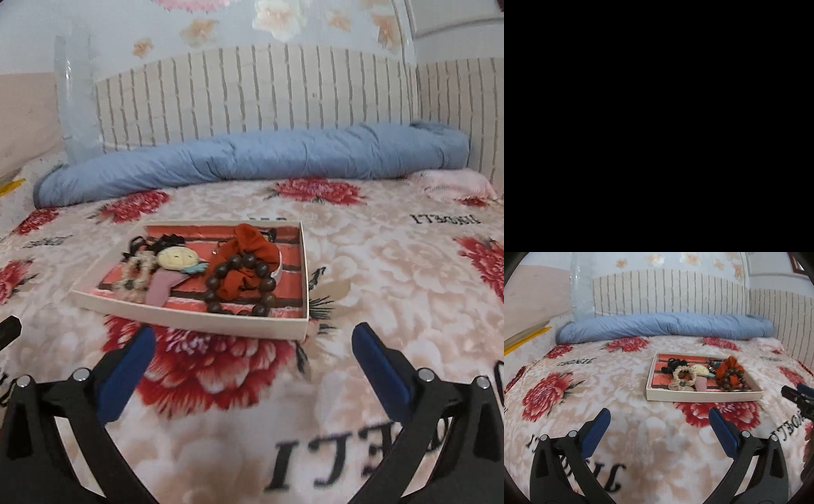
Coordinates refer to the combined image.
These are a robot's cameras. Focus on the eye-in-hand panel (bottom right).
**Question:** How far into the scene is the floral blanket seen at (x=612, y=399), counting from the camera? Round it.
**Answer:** 28 cm

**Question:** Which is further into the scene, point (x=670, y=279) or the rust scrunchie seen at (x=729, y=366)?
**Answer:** Point (x=670, y=279)

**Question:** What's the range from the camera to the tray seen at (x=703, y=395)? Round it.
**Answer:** 25 cm

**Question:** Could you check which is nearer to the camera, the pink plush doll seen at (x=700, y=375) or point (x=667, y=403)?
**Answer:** Point (x=667, y=403)

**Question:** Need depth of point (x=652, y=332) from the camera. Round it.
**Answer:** 77 cm

